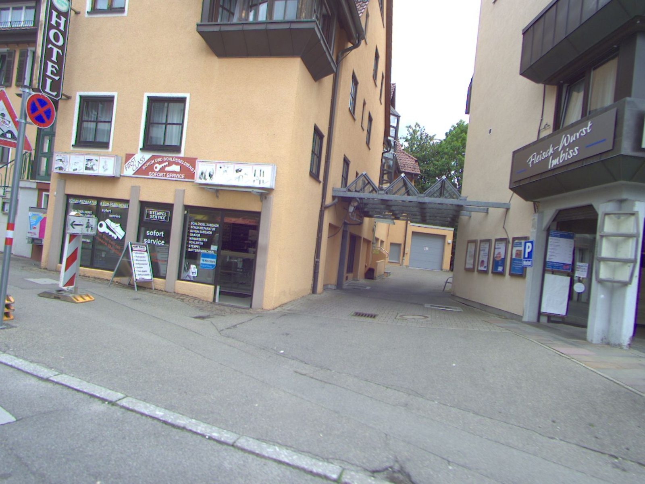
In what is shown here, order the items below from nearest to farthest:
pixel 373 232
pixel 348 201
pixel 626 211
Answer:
pixel 626 211 < pixel 348 201 < pixel 373 232

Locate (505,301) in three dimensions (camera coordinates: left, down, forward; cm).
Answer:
(-486, 154, 1053)

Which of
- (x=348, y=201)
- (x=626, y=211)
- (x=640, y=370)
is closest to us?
(x=640, y=370)

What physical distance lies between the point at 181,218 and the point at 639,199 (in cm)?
913

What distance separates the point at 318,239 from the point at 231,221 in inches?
137

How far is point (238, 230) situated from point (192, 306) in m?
6.20

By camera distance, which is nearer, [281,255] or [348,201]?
[281,255]

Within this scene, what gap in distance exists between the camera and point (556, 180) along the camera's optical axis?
7.98m

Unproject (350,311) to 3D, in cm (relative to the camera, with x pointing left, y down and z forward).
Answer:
(-67, 158, 934)

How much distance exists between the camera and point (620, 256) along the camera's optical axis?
273 inches

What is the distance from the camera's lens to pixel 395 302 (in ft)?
37.5

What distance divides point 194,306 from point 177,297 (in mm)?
1047

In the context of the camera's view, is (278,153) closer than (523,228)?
Yes

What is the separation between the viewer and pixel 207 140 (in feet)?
30.7

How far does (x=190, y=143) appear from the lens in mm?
9451

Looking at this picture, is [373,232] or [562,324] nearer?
[562,324]

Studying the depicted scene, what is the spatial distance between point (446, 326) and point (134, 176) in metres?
8.01

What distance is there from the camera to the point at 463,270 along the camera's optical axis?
13433 millimetres

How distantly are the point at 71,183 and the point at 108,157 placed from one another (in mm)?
1408

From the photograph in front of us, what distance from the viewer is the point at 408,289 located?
16.0 meters

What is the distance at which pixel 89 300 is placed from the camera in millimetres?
7210

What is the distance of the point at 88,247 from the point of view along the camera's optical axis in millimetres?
11129

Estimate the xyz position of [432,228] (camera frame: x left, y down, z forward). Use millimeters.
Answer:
(-8194, -932, 29532)
